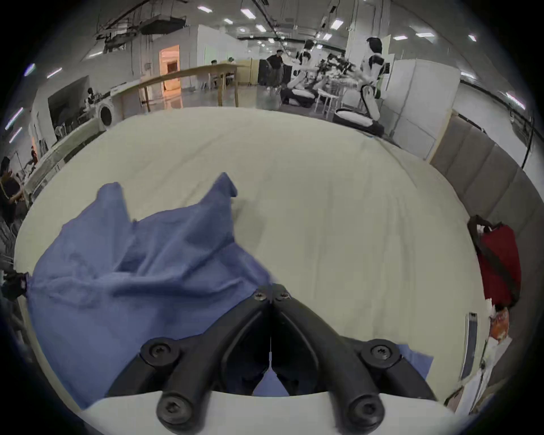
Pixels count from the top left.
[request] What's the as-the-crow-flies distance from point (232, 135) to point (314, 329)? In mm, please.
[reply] About 443 mm.
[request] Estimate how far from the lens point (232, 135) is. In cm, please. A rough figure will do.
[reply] About 39 cm.
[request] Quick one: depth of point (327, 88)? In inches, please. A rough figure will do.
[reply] About 124 in.
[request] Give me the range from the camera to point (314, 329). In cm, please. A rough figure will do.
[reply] About 6 cm.
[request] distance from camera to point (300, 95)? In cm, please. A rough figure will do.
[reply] About 254 cm.
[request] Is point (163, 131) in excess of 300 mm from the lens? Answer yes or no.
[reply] Yes.
